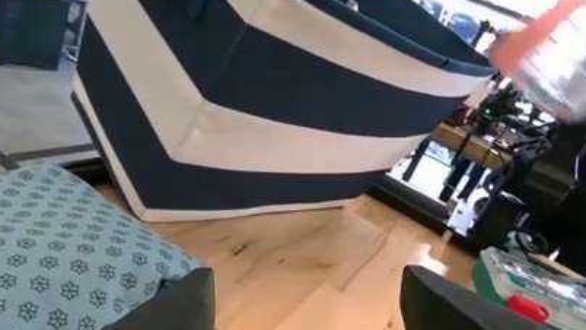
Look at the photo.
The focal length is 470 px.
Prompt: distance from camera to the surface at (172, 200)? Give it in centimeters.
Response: 41.0 centimeters

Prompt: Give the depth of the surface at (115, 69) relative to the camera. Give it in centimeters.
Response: 40.8 centimeters

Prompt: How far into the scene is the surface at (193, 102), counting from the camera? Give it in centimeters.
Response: 34.3 centimeters

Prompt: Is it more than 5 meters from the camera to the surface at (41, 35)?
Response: no

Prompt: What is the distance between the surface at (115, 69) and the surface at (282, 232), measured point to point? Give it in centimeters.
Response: 24.0 centimeters

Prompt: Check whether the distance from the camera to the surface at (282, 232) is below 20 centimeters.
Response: no

